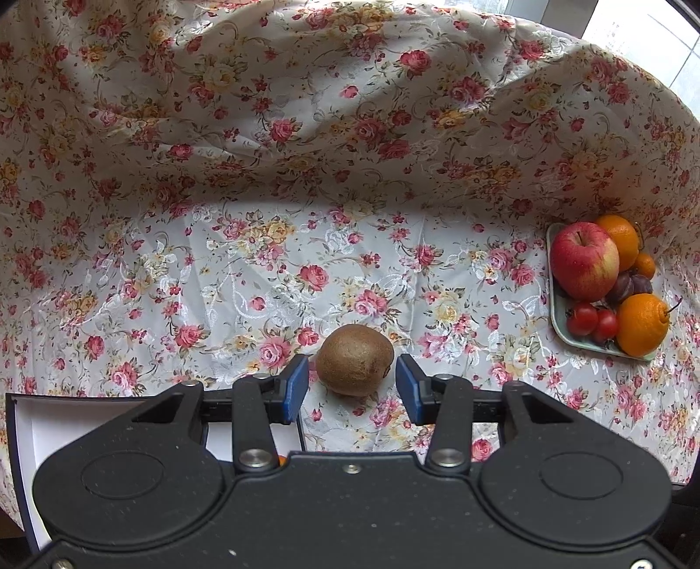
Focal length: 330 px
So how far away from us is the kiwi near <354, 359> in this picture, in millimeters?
213
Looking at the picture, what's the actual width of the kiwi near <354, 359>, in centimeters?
4.9
